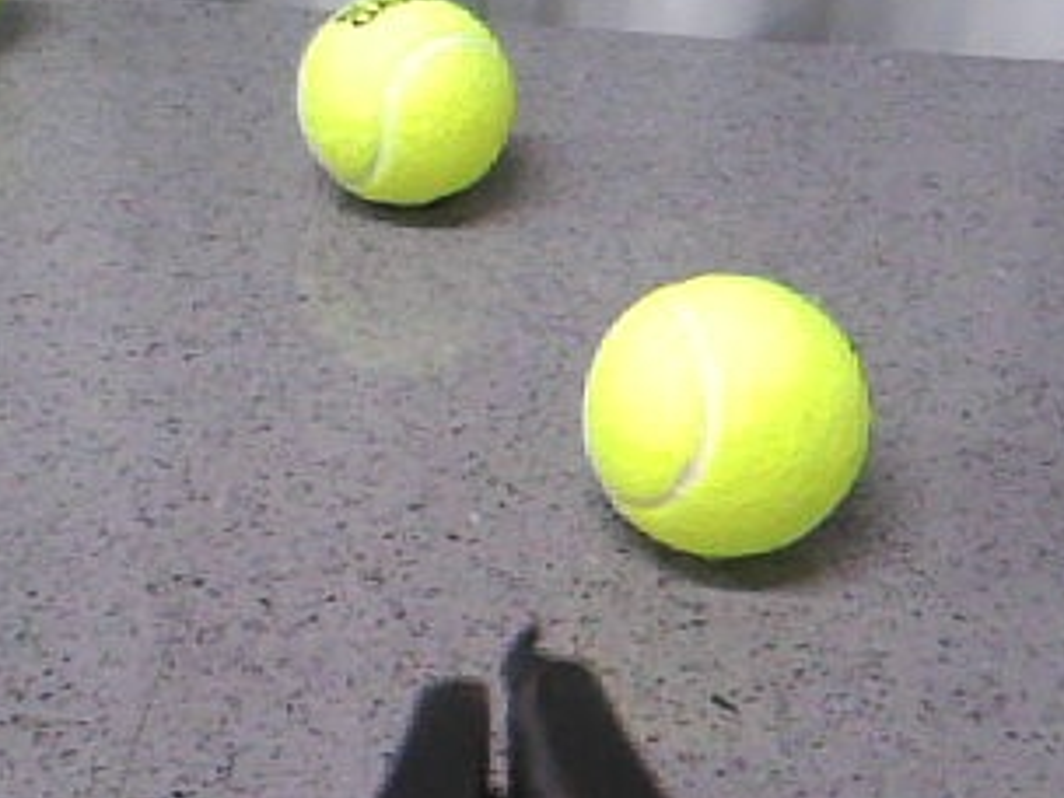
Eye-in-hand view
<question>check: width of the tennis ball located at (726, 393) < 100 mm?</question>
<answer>yep</answer>
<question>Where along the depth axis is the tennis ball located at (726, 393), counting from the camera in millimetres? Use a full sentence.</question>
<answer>The camera sees the tennis ball located at (726, 393) at a depth of 378 mm.</answer>
